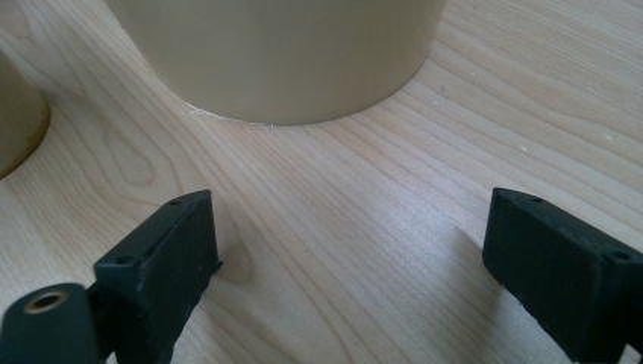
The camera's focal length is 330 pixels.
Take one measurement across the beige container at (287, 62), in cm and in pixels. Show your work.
True size ≈ 10.4 cm
Edges: (149, 62), (422, 62)
Size in the image = 422 − 149 = 273 px
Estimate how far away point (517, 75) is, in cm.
13.7
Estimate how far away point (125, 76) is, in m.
0.14
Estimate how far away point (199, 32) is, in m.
0.09
